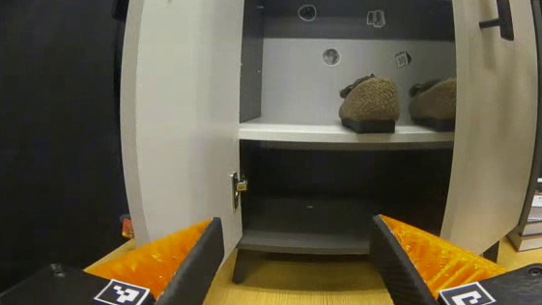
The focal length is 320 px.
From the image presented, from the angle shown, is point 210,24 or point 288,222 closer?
point 210,24

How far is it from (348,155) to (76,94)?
0.69 metres

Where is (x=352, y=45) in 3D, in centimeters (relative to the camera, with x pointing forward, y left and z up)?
(63.5, -18.1, 26.9)

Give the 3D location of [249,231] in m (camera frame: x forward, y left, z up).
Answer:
(0.533, 0.040, -0.160)

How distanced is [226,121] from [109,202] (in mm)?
634

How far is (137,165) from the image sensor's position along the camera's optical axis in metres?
0.20

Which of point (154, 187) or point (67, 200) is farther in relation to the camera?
point (67, 200)

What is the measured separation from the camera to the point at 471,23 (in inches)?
8.90

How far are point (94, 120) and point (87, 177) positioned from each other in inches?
6.88

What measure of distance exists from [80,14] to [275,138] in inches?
25.16

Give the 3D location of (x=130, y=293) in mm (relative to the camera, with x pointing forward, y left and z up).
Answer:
(83, 45, -54)

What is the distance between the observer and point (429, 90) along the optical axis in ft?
1.32

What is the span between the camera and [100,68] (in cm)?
72.8

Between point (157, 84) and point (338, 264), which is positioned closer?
point (157, 84)

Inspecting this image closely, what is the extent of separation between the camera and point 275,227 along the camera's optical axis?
554 millimetres

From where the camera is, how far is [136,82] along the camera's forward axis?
18.9 cm

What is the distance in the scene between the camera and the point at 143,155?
20.9 cm

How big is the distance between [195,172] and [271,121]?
0.44 m

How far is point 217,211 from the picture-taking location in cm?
37.3

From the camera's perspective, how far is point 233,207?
0.44 metres

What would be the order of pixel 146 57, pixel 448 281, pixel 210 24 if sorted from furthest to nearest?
1. pixel 210 24
2. pixel 146 57
3. pixel 448 281

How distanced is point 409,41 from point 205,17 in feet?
1.69

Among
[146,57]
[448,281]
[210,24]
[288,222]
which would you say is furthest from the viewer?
[288,222]
